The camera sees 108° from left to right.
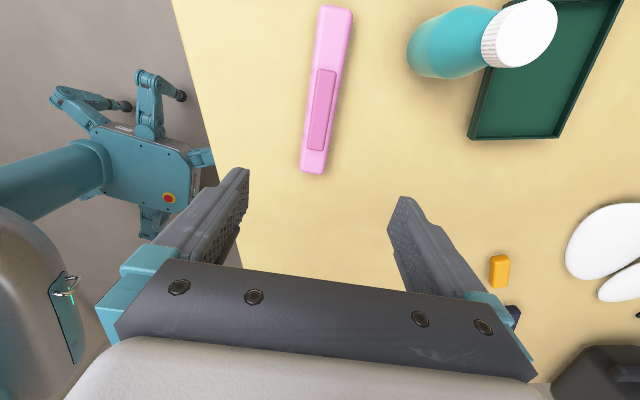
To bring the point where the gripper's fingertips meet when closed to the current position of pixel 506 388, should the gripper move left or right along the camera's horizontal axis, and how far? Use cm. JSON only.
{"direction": "right", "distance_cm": 3.8}

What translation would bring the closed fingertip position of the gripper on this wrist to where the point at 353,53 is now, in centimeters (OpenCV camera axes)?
(3.5, -16.1, 10.3)

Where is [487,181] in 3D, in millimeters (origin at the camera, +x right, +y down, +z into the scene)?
(235, -26, 331)

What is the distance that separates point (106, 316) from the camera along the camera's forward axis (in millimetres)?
60

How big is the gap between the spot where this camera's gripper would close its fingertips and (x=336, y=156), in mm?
174

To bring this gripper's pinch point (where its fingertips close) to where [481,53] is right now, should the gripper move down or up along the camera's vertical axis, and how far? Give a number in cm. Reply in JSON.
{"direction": "up", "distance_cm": 9.4}

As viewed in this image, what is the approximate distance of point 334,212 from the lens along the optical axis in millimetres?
360

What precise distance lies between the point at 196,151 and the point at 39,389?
2.233 feet

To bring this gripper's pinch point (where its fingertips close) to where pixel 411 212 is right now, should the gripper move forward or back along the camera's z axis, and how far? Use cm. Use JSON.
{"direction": "back", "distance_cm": 2.0}

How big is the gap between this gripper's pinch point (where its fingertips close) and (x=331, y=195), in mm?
192

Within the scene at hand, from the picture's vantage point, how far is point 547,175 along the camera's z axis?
0.325m

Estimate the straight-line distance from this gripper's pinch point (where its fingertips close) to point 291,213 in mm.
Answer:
214

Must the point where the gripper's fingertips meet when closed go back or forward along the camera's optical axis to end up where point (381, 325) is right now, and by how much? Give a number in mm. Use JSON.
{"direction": "back", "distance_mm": 96}

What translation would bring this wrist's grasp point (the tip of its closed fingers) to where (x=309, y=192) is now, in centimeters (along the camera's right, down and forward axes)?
(-1.7, -1.2, 19.0)

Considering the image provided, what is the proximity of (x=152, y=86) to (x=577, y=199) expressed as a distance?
1046mm

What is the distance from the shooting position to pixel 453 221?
0.365 m

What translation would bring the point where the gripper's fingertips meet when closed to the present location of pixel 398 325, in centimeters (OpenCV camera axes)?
(1.8, 3.0, -9.5)

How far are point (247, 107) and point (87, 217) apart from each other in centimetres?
156.8

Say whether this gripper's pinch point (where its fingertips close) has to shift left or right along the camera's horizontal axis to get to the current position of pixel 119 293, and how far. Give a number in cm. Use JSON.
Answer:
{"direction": "left", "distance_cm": 5.5}

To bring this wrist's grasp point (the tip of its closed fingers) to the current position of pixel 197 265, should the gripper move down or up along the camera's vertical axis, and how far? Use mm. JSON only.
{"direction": "down", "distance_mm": 17}
